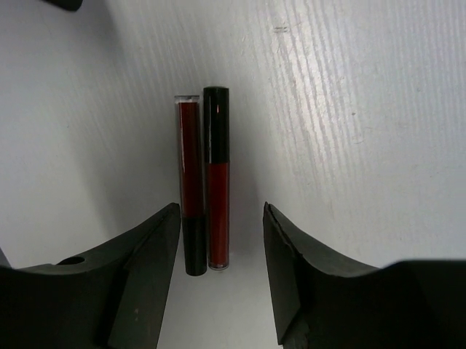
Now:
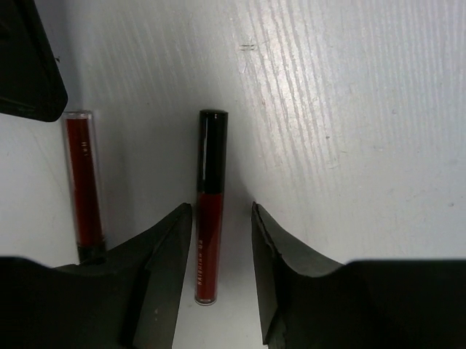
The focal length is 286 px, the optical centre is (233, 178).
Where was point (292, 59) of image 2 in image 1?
[321, 40]
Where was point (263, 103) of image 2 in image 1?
[294, 81]
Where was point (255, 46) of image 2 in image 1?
[287, 29]
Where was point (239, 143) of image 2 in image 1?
[271, 118]
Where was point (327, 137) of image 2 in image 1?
[353, 114]
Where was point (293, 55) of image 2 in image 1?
[322, 36]
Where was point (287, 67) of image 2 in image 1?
[316, 48]
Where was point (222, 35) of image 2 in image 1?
[258, 19]
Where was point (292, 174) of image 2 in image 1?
[319, 149]
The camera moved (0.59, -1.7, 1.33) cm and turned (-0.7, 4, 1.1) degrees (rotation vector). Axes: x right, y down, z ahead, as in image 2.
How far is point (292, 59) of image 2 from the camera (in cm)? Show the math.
Same point in image 1: (321, 40)
Lens distortion: small
With the camera's turn undone = (321, 40) rotated by (0.7, -4, -1.1) degrees = (297, 37)
Shift in y = 37 - 59 = -22 px
Pixels from centre = 37 - 178 = -141 px
Depth = (focal length * move down - pixels from centre * move ahead) / shift = (286 * (-1.7) - (-141) * 1.33) / (-22) = (-486.2 - (-187.53)) / (-22) = -298.67 / (-22) = 13.6 cm
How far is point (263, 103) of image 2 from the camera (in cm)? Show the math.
Same point in image 1: (294, 81)
Lens distortion: small
With the camera's turn undone = (294, 81) rotated by (0.7, -4, -1.1) degrees = (272, 77)
Shift in y = 77 - 103 = -26 px
Pixels from centre = 77 - 178 = -101 px
Depth = (focal length * move down - pixels from centre * move ahead) / shift = (286 * (-1.7) - (-101) * 1.33) / (-26) = (-486.2 - (-134.33)) / (-26) = -351.87 / (-26) = 13.5 cm
